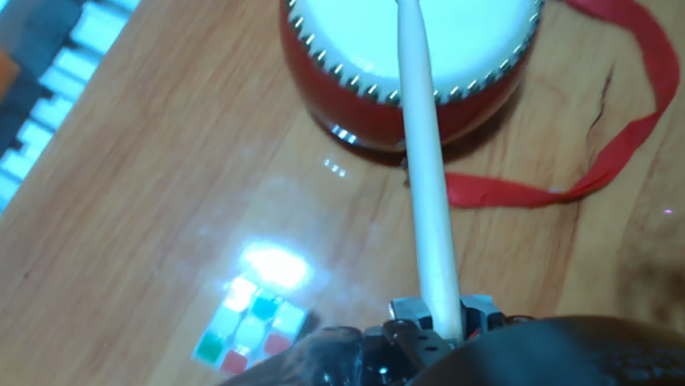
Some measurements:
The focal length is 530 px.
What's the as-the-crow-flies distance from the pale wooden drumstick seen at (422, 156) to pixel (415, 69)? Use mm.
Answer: 44 mm
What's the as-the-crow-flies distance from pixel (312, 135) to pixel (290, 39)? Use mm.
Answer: 100 mm
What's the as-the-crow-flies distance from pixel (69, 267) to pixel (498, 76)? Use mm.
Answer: 339 mm
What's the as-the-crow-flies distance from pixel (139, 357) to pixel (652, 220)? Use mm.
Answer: 406 mm
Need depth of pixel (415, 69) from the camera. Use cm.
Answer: 22.4 cm
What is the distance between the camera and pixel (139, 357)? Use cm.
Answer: 39.1 cm
